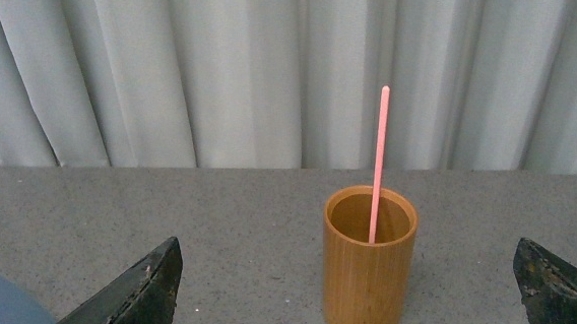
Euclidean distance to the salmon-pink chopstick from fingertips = 28.5 centimeters.
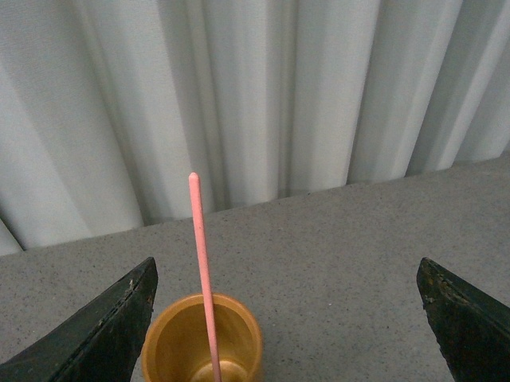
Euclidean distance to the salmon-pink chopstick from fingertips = 13.5 centimeters.
